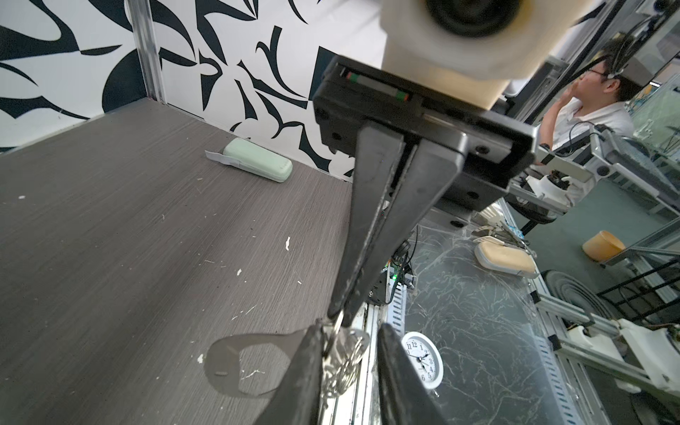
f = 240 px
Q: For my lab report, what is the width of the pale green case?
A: 8 centimeters.
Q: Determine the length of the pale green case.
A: 18 centimeters.
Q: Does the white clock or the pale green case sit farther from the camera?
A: The pale green case.
